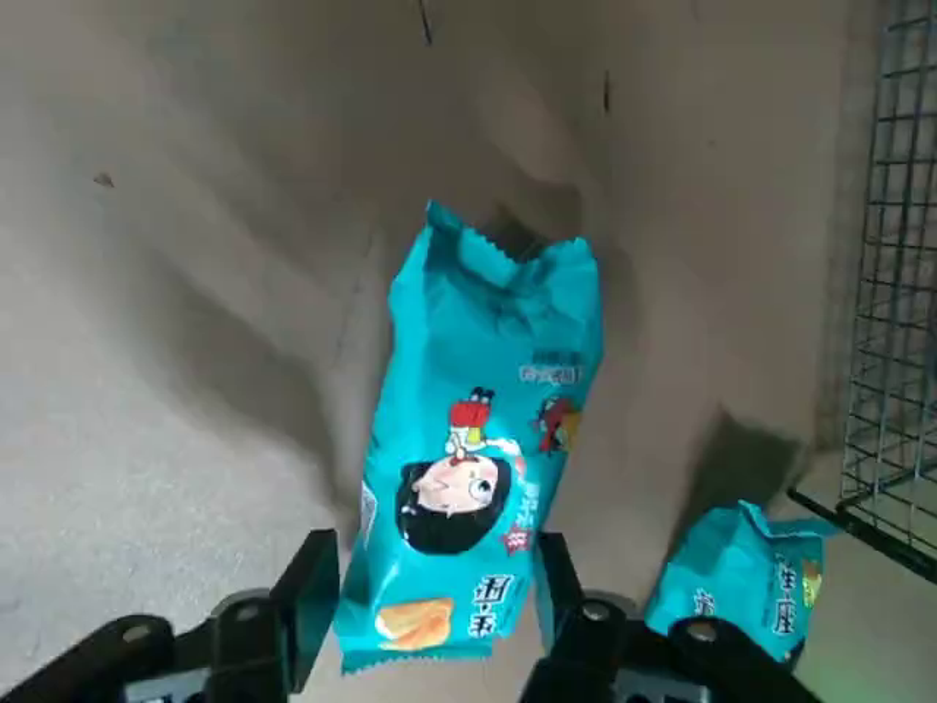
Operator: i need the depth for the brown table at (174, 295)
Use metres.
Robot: 0.139
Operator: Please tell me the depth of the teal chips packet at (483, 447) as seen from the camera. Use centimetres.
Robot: 13.3
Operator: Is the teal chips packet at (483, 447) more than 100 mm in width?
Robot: nope
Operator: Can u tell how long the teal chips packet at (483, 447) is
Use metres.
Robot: 0.105
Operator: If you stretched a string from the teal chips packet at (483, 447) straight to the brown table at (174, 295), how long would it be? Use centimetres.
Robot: 8.4
